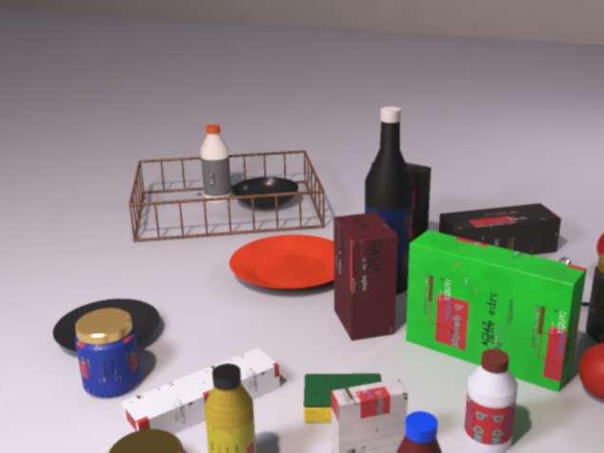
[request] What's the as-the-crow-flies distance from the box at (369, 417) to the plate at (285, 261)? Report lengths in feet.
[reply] 1.7 ft or so.
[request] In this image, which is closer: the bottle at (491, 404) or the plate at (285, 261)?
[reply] That's the bottle.
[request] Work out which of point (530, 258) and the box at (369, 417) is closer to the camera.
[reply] The box at (369, 417), by the look of it.
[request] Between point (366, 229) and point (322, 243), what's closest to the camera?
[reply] It's point (366, 229).
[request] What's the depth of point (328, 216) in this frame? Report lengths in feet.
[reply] 4.9 ft.
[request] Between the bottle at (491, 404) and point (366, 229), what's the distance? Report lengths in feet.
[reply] Best guess: 1.1 ft.
